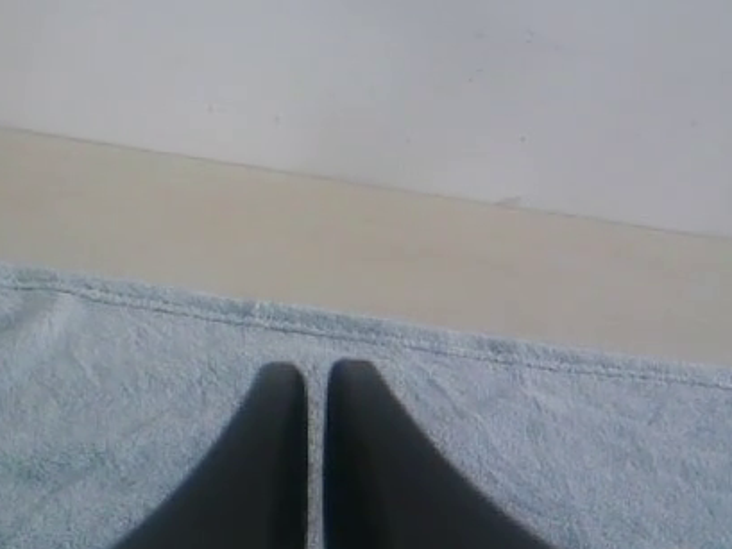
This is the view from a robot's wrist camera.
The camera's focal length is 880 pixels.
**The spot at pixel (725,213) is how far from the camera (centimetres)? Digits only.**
80.6

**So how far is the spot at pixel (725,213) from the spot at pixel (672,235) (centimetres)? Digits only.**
5.3

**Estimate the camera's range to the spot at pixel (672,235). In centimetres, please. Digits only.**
79.9

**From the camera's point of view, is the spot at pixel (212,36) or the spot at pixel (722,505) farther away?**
spot at pixel (212,36)

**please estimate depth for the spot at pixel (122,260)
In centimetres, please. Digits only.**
54.9

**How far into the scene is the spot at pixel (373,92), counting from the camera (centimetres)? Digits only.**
67.2

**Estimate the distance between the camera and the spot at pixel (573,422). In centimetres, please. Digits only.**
54.6

